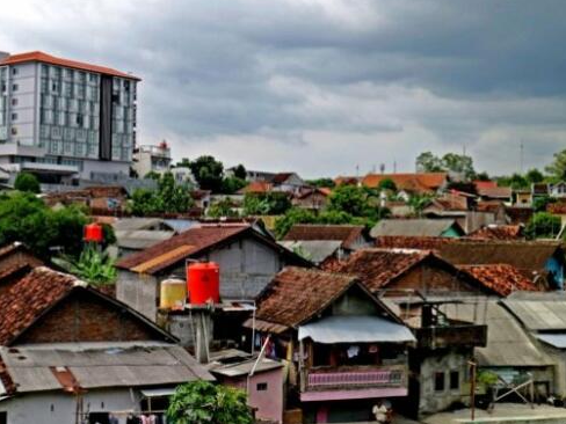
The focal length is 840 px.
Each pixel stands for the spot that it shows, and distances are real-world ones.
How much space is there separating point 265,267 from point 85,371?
9809 mm

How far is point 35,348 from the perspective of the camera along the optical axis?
19096mm

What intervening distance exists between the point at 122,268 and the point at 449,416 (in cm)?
1211

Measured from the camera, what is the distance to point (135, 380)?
1807 centimetres

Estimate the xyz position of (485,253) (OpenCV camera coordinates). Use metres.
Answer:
(11.37, 2.32, 47.84)

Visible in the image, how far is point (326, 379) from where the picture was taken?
855 inches

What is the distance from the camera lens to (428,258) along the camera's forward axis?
30.6 metres

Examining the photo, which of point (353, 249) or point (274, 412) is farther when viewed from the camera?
point (353, 249)

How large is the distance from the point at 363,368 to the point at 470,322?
570 cm

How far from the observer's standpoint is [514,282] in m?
36.5

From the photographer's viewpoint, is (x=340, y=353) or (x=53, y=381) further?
(x=340, y=353)

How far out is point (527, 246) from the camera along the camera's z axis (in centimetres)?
4770

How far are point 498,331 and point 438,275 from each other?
4581 millimetres

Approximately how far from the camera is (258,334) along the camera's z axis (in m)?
23.6

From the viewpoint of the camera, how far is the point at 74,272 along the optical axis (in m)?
40.0

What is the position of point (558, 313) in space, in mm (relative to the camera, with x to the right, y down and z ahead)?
(8751, 3230, 27154)

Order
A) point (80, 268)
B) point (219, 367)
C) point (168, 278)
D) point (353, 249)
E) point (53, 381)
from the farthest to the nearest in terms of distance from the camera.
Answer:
point (353, 249) > point (80, 268) > point (168, 278) > point (219, 367) > point (53, 381)

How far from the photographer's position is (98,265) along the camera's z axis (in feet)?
133

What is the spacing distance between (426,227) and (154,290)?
4000 cm

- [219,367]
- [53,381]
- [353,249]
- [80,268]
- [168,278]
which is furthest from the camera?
[353,249]

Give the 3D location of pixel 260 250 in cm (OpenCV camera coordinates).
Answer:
(-73, 125, 2708)

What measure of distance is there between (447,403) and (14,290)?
1255 cm

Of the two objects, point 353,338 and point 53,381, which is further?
point 353,338
